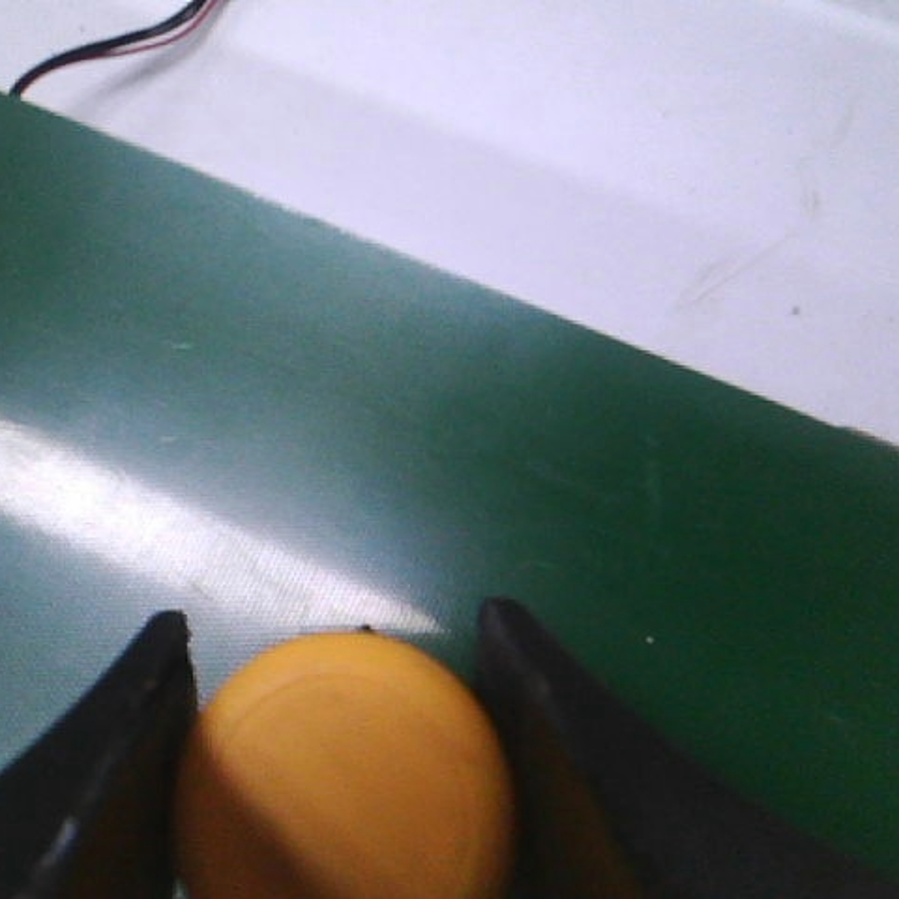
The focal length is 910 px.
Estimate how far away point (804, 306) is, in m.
0.25
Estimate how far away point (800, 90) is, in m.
0.26
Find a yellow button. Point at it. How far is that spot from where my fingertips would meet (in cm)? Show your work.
Where the fingertips would meet: pixel (347, 678), depth: about 11.7 cm
Yellow button: pixel (345, 776), depth: about 9.1 cm
Forward = object depth - fingertip depth = 9.1 - 11.7 = -2.6 cm
Right of the fingertips: about 0.0 cm
Down from the fingertips: about 0.3 cm
Distance = sqrt(forward^2 + right^2 + down^2) = sqrt((-2.6)^2 + 0.0^2 + 0.3^2) = 2.6 cm
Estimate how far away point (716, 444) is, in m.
0.17
